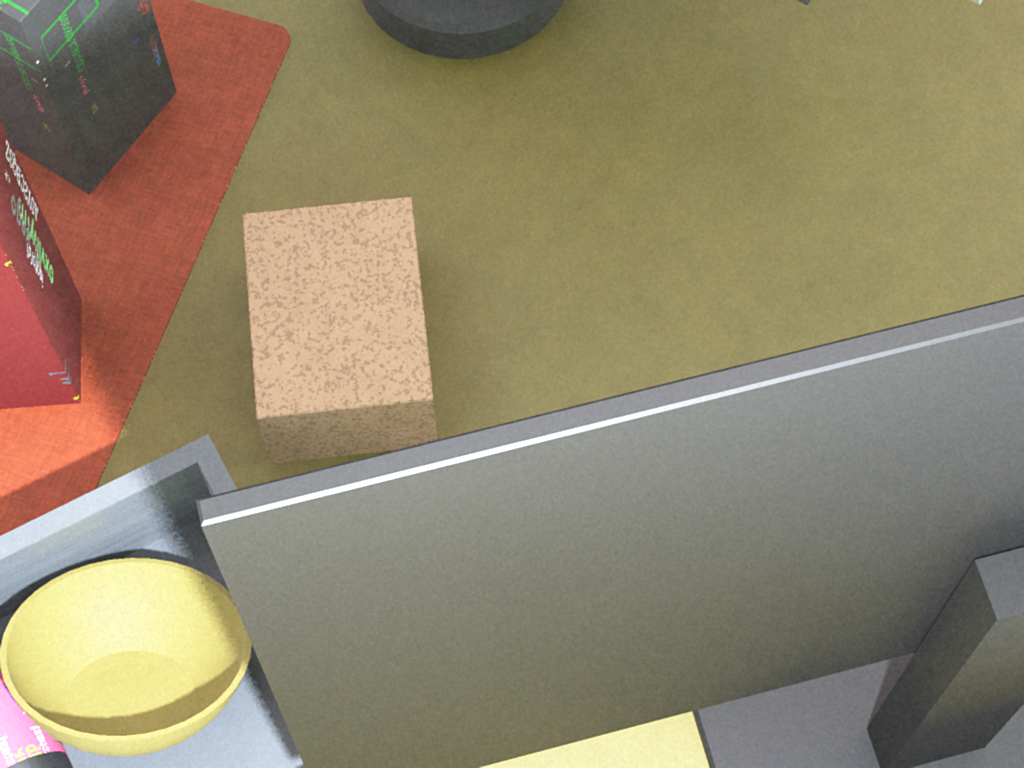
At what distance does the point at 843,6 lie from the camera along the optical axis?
122.7cm

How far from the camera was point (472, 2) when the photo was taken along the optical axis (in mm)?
1187

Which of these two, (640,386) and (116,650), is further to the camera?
(640,386)

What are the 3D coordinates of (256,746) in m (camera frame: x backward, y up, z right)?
(-1.043, -0.186, -0.131)

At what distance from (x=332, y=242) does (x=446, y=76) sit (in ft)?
0.555

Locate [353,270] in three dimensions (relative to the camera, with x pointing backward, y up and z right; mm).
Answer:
(-1084, 61, -85)

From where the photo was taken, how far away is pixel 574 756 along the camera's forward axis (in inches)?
41.14

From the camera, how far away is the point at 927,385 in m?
0.602

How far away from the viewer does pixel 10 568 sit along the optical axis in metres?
1.024

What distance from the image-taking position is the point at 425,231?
3.828 ft

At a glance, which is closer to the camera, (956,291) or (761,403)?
(761,403)

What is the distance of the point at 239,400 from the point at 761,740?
1.113ft

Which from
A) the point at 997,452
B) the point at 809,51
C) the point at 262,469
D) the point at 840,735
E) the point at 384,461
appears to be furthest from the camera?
the point at 809,51

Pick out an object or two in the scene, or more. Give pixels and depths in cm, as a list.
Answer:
- bowl (125, 655): 105.3 cm

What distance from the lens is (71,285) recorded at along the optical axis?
3.676ft

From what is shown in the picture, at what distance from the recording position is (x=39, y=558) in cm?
103.1

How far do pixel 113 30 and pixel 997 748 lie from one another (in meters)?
0.600

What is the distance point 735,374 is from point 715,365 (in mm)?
567
